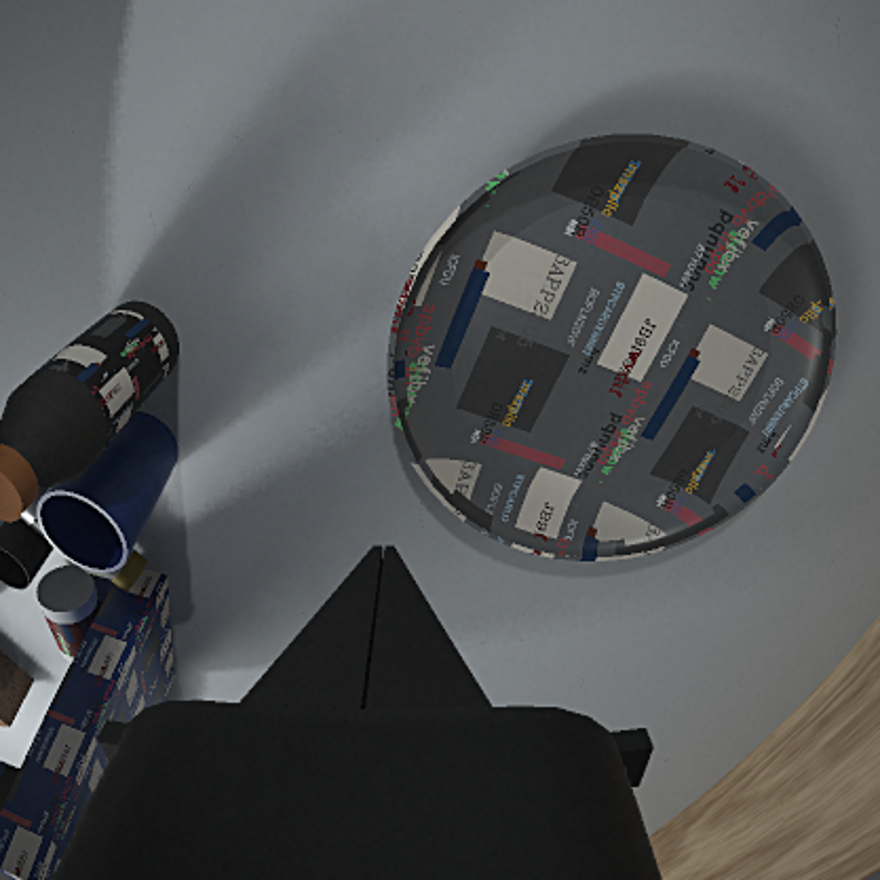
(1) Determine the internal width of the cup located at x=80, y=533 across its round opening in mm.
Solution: 53
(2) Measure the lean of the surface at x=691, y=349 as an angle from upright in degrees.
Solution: 90
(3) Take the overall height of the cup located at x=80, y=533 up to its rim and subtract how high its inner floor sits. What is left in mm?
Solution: 83
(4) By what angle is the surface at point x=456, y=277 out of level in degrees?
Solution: 25
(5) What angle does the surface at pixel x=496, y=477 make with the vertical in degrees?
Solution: 68
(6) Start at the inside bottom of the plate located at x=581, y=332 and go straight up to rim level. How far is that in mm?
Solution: 22
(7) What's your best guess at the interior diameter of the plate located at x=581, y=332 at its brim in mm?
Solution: 240
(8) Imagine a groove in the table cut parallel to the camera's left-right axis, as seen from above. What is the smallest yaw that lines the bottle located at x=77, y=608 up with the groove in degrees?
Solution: 79
